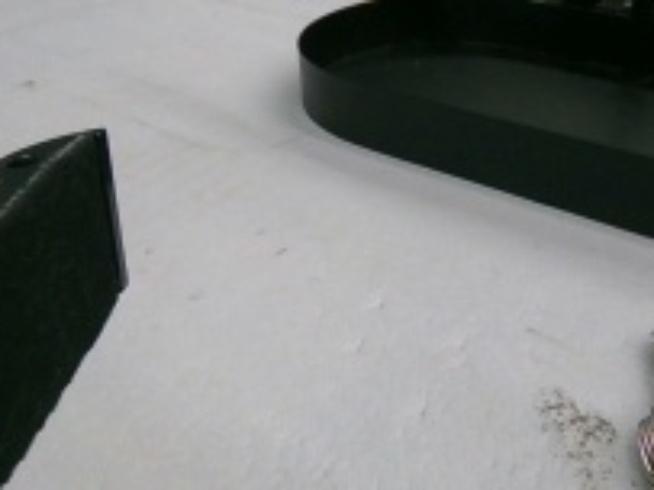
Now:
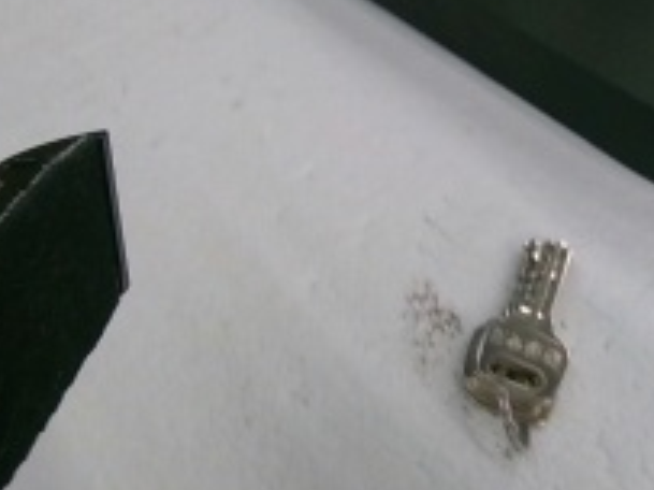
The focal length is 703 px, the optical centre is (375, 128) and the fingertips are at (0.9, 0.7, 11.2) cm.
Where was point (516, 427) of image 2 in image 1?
out of view
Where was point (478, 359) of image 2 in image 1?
out of view
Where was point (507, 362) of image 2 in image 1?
out of view
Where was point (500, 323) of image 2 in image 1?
out of view
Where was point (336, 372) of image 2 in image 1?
out of view
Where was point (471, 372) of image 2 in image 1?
out of view
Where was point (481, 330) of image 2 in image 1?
[647, 422]
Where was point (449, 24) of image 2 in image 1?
[487, 154]
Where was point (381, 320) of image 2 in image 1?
[519, 437]
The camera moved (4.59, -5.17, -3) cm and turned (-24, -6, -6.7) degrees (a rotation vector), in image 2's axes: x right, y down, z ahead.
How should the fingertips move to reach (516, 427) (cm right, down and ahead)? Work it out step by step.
Match in image 1: out of view, so can't triangulate
Depth ~ 18.6 cm
Right of the camera = (x - centre x) * depth / focal length = (516 - 375) * 18.6 / 703 = 3.7 cm
Down from the camera = (y - centre y) * depth / focal length = (427 - 128) * 18.6 / 703 = 7.9 cm
Offset = (right, down, depth) - fingertips = (3.7, 7.9, 18.6) - (0.9, 0.7, 11.2) = (2.8, 7.2, 7.4) cm
Between the fingers? no
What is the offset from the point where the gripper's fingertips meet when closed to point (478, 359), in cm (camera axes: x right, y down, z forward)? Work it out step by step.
Match in image 1: out of view, so can't triangulate
Depth ~ 19.2 cm
Right of the camera = (x - centre x) * depth / focal length = (478 - 375) * 19.2 / 703 = 2.8 cm
Down from the camera = (y - centre y) * depth / focal length = (359 - 128) * 19.2 / 703 = 6.3 cm
Offset = (right, down, depth) - fingertips = (2.8, 6.3, 19.2) - (0.9, 0.7, 11.2) = (1.9, 5.6, 8.0) cm
Between the fingers? no
